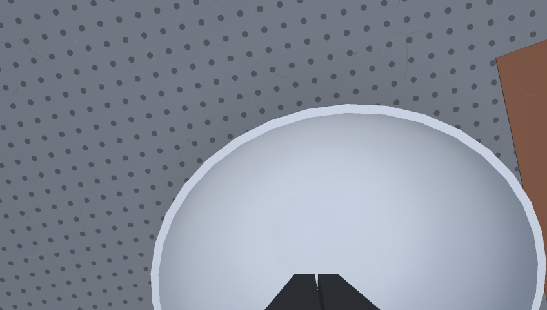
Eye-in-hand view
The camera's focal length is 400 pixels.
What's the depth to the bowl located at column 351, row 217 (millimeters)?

199 millimeters

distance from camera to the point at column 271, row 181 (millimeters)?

192 millimeters

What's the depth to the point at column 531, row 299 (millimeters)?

157 millimeters

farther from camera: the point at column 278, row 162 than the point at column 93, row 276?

nope

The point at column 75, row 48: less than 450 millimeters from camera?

yep

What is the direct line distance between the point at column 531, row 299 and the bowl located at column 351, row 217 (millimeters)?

79 millimeters

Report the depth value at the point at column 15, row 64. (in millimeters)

184 millimeters

